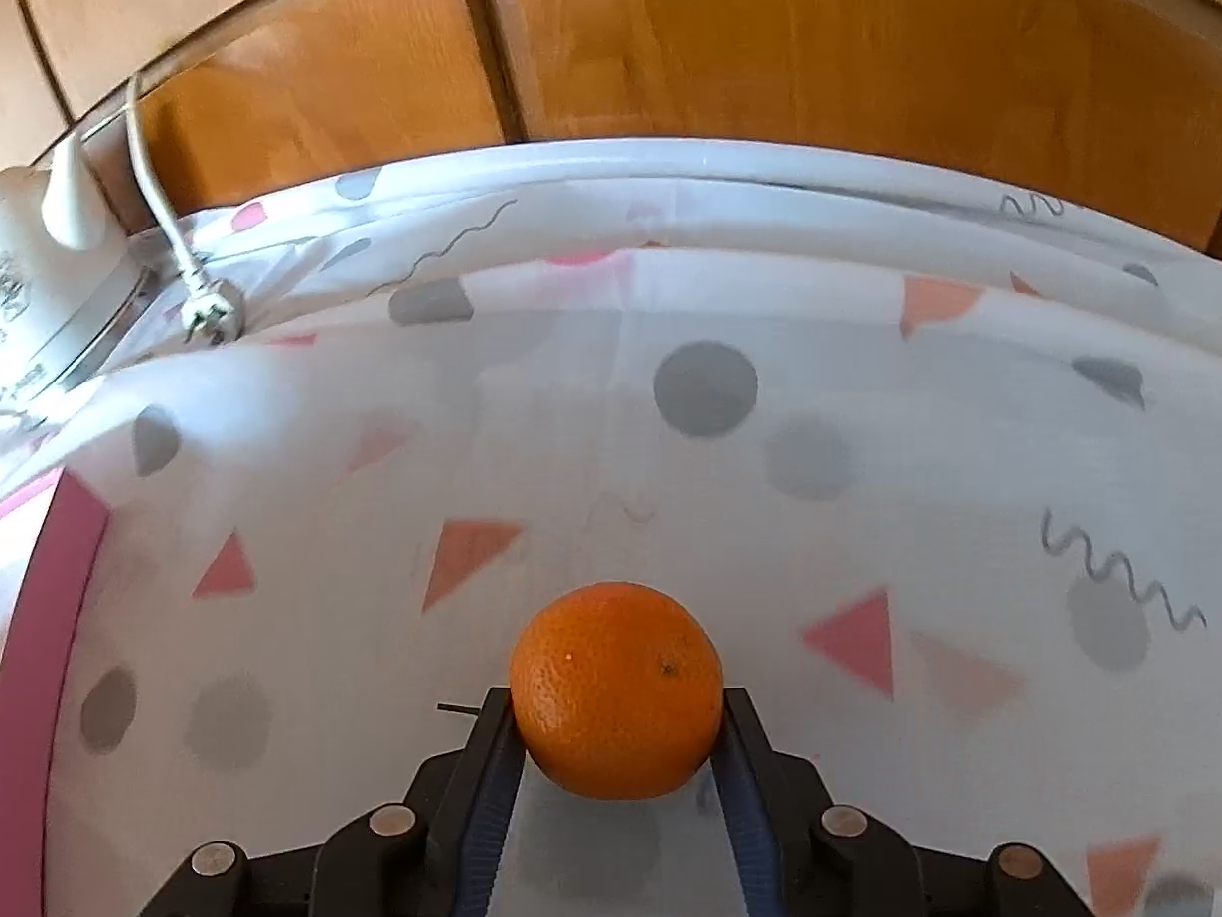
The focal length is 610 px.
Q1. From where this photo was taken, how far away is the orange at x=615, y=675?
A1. ~97 mm

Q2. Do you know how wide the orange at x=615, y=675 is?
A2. ~36 mm

